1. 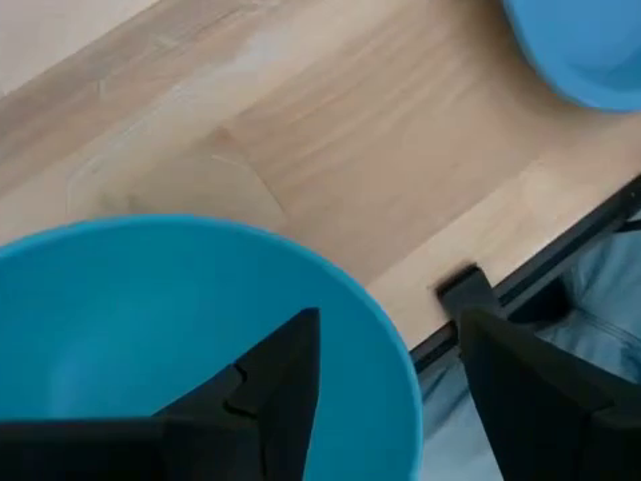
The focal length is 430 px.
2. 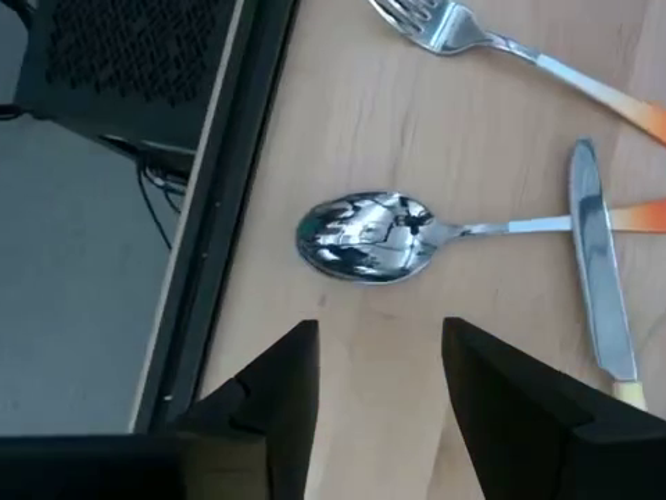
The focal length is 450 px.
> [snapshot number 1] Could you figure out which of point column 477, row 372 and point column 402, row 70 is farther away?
Point column 402, row 70 lies farther out.
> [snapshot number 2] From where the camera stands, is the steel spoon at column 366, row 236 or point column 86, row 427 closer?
Closer: the steel spoon at column 366, row 236
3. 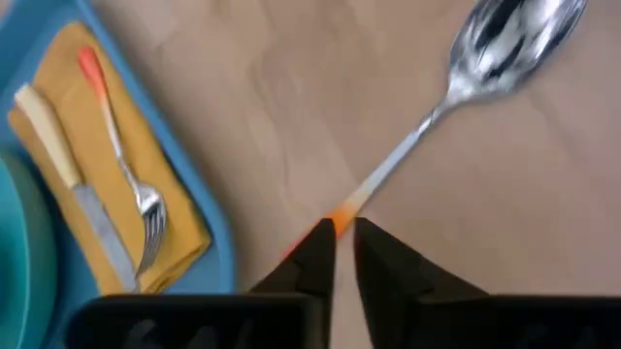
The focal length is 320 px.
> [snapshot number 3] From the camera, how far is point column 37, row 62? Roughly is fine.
Its depth is about 31 cm.
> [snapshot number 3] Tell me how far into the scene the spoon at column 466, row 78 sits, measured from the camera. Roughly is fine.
I'd say 15 cm.
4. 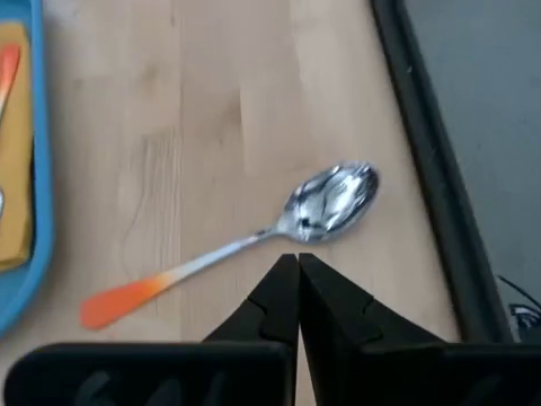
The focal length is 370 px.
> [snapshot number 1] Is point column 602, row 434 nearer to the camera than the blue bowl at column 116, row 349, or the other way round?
That's point column 602, row 434.
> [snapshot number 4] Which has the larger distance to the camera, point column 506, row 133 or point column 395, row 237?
I think point column 506, row 133.
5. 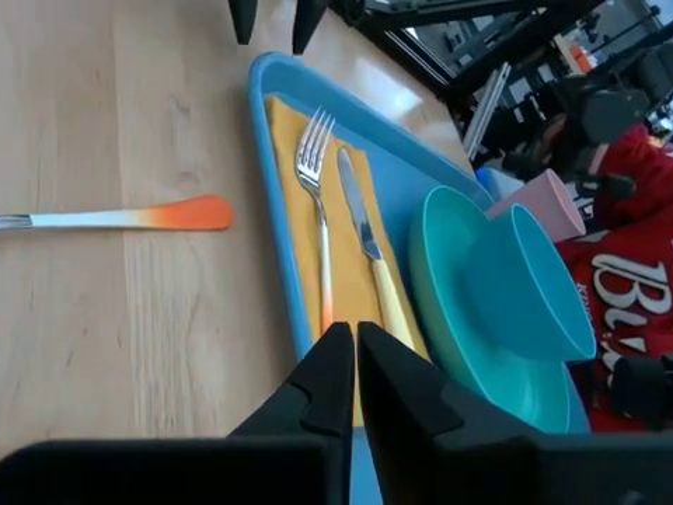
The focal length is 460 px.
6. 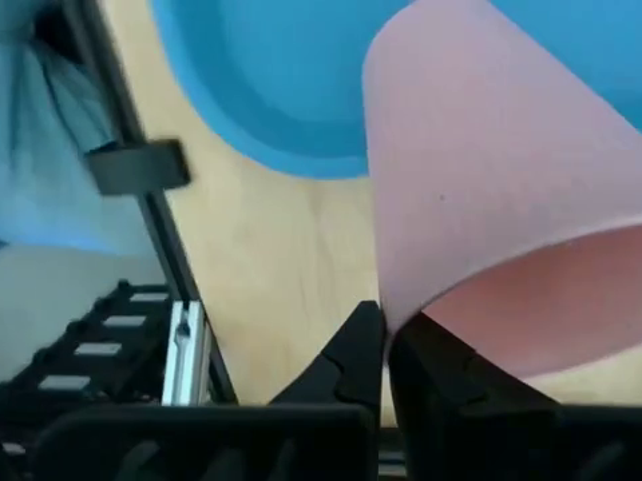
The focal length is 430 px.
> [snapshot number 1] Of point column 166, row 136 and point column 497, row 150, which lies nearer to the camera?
Looks like point column 166, row 136.
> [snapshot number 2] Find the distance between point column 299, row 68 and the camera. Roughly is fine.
Estimated at 21 cm.
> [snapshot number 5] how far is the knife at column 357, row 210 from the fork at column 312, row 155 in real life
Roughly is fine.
Around 6 cm.
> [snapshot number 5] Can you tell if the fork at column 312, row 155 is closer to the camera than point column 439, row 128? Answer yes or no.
Yes.
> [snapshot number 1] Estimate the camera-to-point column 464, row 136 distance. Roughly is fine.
The depth is 19 cm.
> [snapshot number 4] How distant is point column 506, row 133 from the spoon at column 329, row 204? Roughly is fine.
It comes to 117 cm.
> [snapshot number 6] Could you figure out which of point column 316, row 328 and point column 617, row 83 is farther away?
It's point column 316, row 328.
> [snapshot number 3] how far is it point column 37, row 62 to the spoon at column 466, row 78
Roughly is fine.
My estimate is 38 cm.
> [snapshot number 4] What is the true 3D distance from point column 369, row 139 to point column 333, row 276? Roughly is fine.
18 cm
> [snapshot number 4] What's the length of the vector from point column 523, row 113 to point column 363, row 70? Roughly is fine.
They're about 116 cm apart.
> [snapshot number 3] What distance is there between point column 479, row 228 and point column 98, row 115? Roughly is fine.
About 28 cm, straight-line.
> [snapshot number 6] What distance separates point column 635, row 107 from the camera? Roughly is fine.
18 cm.
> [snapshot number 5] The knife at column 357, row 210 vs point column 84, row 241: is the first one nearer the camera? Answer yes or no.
No.
